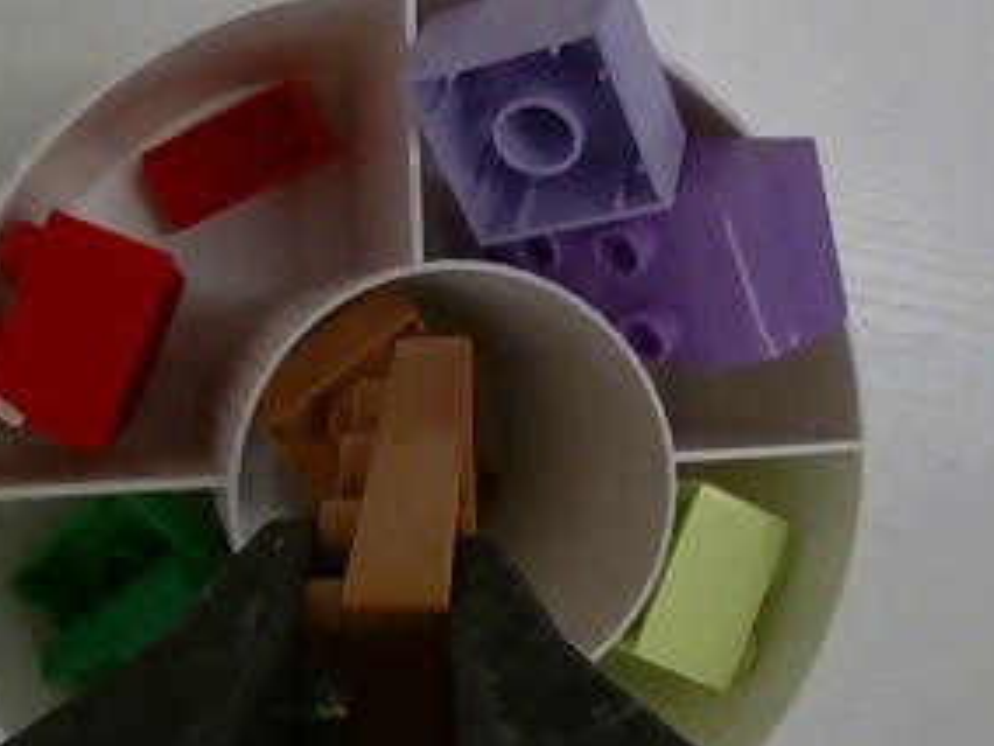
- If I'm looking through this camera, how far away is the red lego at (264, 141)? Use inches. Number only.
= 10.0
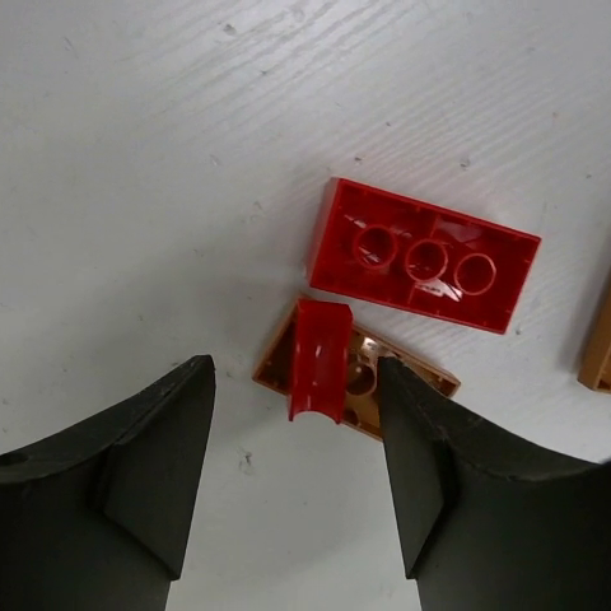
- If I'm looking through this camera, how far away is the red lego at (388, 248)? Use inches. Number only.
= 5.8
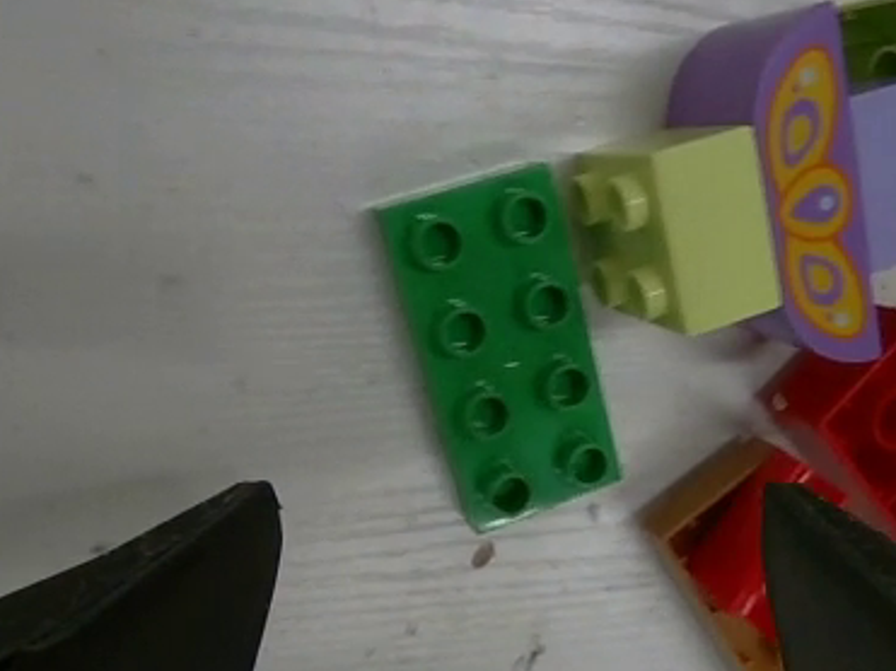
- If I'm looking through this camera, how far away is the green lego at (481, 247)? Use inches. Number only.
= 6.6
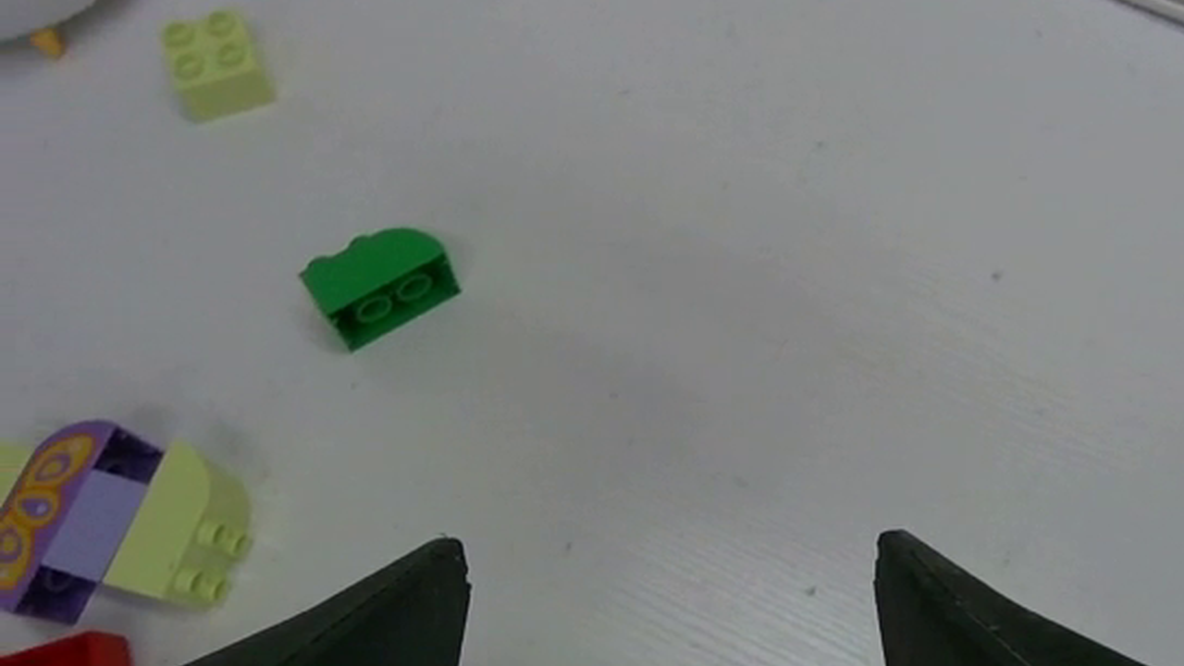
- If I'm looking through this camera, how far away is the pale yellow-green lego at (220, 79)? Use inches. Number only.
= 13.1
